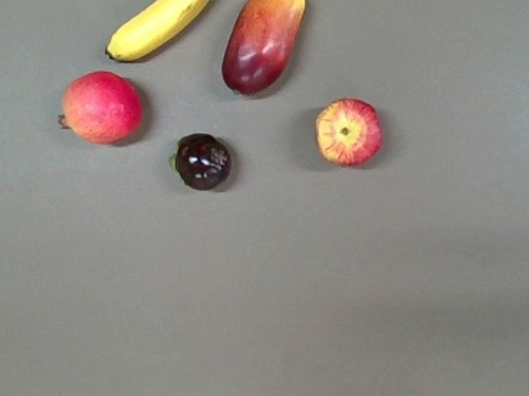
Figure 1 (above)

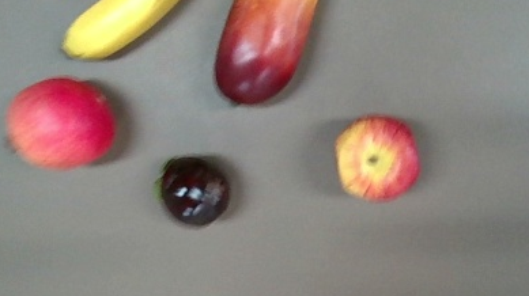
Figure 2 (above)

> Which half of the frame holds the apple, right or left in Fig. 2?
Right
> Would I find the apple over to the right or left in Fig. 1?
Right
